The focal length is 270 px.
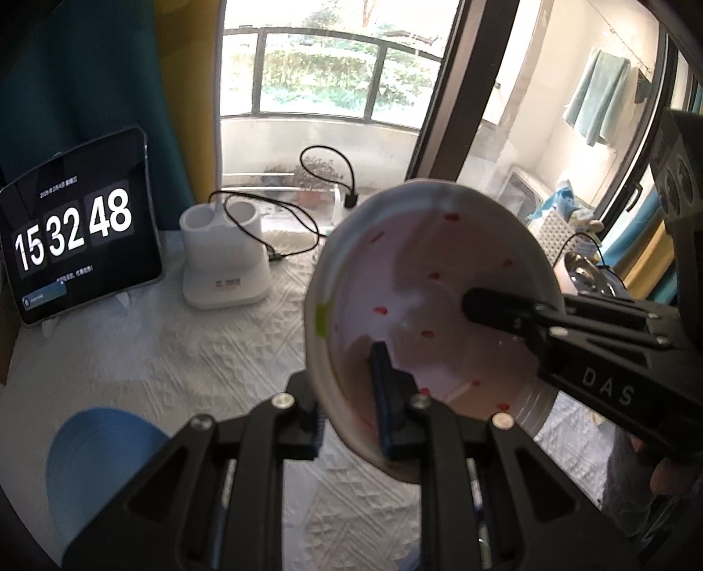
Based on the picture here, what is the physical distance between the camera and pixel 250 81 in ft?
4.051

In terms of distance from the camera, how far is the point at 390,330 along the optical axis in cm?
13.8

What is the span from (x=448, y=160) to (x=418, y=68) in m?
1.604

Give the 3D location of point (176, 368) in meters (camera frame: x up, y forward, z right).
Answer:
(-0.080, 0.207, -0.163)

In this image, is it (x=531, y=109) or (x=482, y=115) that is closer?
(x=482, y=115)

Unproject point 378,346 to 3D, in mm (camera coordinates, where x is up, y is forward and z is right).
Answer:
(-28, 116, 13)

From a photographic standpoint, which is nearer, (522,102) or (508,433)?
(508,433)

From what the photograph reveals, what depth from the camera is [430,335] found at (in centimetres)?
14.2

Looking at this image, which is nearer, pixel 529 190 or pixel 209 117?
pixel 209 117

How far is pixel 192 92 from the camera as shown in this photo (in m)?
0.176

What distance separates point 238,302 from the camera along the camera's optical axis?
10.51 inches

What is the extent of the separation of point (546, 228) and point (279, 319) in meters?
0.459

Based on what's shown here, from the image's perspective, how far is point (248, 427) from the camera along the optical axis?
66mm

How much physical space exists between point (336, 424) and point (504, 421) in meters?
0.052

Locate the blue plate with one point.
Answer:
[101,466]

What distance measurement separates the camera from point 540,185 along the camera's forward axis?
1.705 meters

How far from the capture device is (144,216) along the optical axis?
22.1 centimetres
